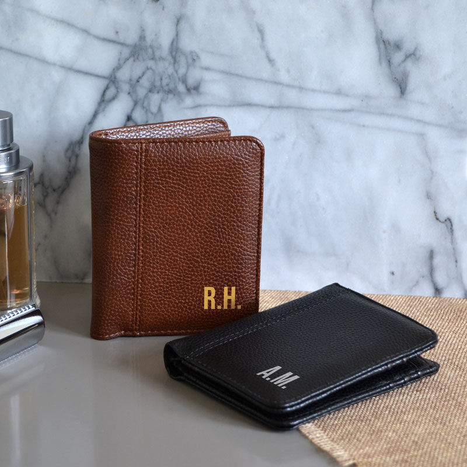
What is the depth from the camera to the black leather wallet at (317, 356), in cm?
72.1
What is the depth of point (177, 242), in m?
0.764
